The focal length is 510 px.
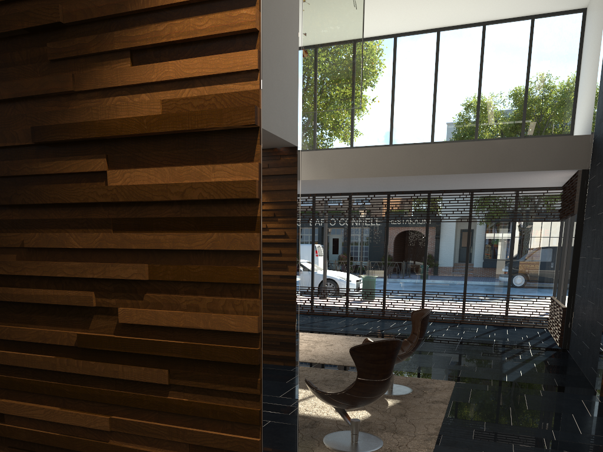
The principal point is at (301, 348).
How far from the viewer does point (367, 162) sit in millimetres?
8891

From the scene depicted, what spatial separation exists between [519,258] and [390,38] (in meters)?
5.28

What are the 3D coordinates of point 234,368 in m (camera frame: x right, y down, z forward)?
(-0.20, 0.06, 1.53)

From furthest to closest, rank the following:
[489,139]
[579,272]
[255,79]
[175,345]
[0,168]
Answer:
[489,139], [579,272], [0,168], [175,345], [255,79]

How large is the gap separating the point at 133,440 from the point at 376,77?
11.1 metres

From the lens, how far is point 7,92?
1.63 m

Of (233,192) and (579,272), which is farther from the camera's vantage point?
(579,272)

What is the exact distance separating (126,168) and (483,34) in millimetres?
10864

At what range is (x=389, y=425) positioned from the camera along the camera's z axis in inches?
179

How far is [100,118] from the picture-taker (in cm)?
154

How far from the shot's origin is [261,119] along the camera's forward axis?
1375mm

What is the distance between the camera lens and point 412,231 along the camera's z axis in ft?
36.3

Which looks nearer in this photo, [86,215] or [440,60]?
[86,215]

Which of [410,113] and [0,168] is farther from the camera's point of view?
[410,113]

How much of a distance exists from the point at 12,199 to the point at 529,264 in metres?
10.4

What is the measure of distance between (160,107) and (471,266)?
33.4ft

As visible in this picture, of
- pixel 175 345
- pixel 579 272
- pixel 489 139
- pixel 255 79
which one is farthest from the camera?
pixel 489 139

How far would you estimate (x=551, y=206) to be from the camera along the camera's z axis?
32.9 feet

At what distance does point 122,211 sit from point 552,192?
33.8 ft

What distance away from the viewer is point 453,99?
10330 millimetres

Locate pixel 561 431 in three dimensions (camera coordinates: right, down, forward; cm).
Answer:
(230, 74, 449)

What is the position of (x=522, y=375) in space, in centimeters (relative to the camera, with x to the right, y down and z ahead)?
(282, 36, 647)

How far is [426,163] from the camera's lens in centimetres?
855
